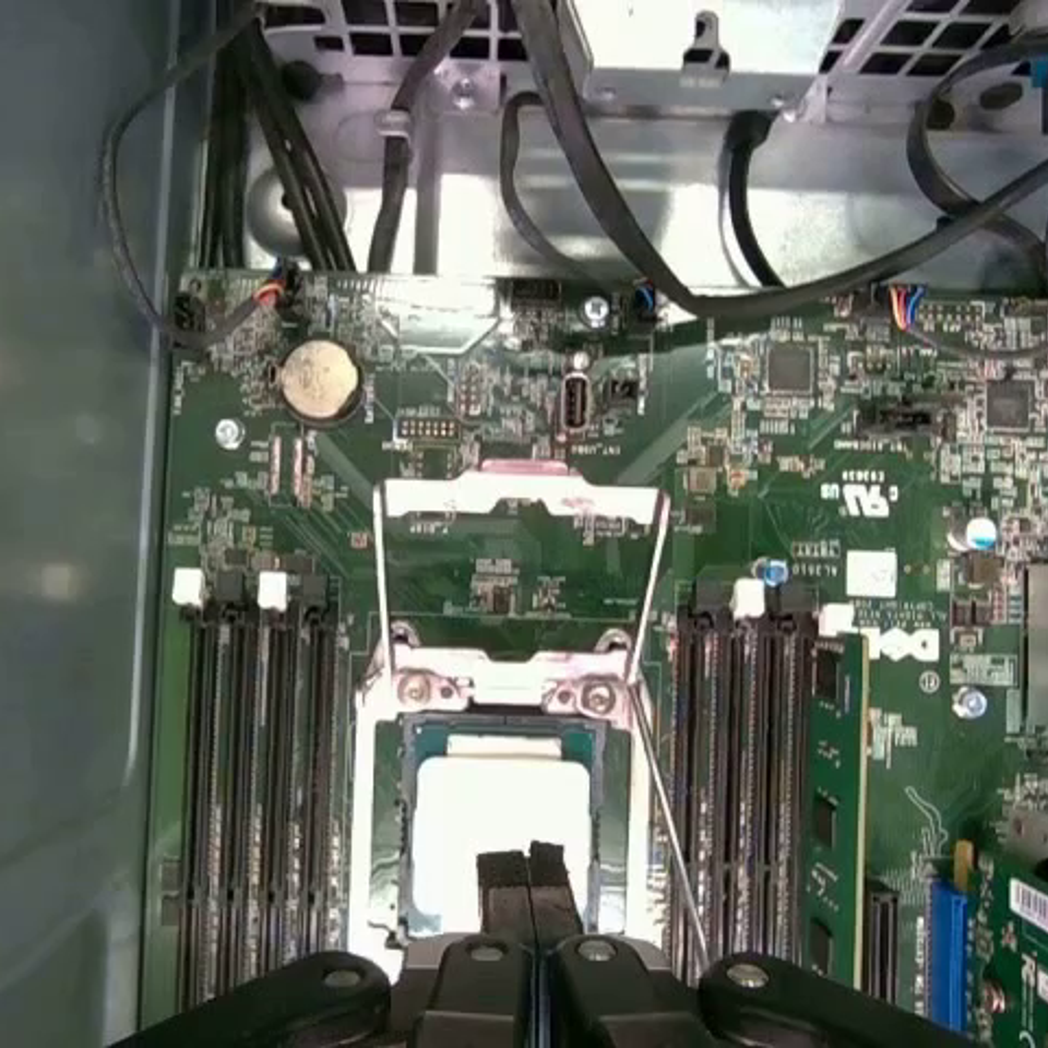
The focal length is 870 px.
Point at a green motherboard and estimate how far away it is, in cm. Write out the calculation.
Position in the image: (407, 437)
Edges: (161, 646), (1028, 662)
Apparent size = √((1028 - 161)² + (662 - 646)²) = 867 px
Actual size ≈ 22.5 cm
Depth = focal length · actual size / apparent size = 870 · 22.5 / 867 = 22.6 cm
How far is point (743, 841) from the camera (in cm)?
21.9
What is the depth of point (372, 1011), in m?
0.095
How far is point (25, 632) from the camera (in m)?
0.165
